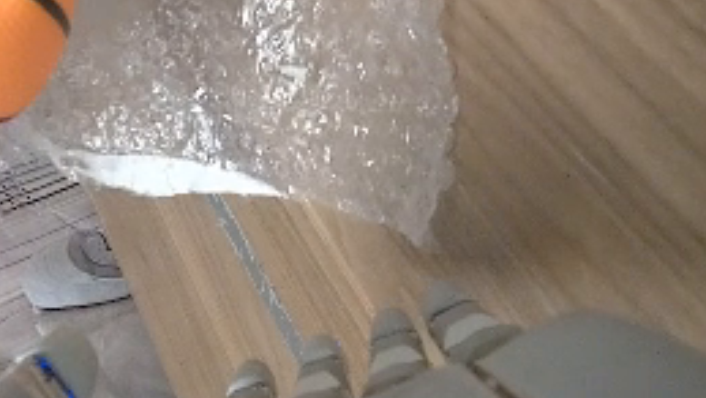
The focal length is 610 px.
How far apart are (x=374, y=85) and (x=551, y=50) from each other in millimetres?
59

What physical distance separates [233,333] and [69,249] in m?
0.309

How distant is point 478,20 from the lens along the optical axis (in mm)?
204

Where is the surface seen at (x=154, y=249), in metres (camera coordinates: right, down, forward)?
(-0.170, 0.039, 0.496)

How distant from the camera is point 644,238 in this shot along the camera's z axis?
0.595ft

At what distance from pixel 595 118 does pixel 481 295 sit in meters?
0.069

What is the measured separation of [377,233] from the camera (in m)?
0.263

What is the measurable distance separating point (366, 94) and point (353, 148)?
0.75 inches

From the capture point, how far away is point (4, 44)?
0.169 m

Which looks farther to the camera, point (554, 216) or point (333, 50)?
point (333, 50)

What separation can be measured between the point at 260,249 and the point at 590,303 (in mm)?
190

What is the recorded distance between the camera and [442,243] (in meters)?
0.235

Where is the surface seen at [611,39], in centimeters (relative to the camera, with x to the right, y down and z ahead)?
(6.1, -3.5, 17.6)

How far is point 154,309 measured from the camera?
540 millimetres

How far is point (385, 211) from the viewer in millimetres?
241

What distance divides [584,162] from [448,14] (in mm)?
59

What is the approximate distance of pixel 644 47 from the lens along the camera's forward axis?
0.171 m

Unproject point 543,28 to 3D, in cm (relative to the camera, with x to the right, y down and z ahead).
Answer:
(4.9, -4.1, 18.8)

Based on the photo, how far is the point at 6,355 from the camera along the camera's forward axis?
0.529 metres
